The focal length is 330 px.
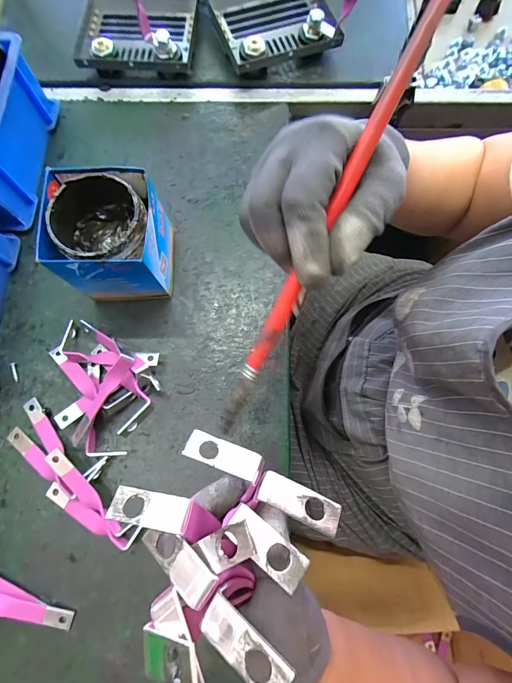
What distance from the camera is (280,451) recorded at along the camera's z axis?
1.105 feet

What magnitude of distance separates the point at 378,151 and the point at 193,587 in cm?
23.0

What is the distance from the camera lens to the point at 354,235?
174mm

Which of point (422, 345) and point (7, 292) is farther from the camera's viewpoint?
point (7, 292)

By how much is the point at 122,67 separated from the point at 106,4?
0.120 meters

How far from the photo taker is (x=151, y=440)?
0.341 m

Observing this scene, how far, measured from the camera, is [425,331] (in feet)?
0.813

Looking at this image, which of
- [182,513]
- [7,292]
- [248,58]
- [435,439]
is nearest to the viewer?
[182,513]

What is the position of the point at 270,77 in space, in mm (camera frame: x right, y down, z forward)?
(19, -359, 447)

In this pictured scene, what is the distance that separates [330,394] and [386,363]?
9.6 cm

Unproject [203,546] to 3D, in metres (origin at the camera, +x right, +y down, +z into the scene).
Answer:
(-0.024, 0.093, 0.149)

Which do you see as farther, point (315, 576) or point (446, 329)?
point (315, 576)

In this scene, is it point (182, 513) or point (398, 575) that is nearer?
point (182, 513)

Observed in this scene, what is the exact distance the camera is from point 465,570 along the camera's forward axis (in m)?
0.211

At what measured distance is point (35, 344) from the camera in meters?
0.367

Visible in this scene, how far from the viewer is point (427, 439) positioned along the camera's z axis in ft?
0.830

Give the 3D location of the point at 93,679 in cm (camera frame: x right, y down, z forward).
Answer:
(-14.6, 30.5, 29.7)

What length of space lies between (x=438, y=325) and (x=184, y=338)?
249 mm

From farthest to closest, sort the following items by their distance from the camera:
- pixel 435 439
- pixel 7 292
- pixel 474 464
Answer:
1. pixel 7 292
2. pixel 435 439
3. pixel 474 464

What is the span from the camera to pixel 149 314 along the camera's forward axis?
375 mm

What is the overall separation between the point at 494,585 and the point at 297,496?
14.2cm

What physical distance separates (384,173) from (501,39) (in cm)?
66.9

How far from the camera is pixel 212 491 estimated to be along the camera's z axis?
181 millimetres
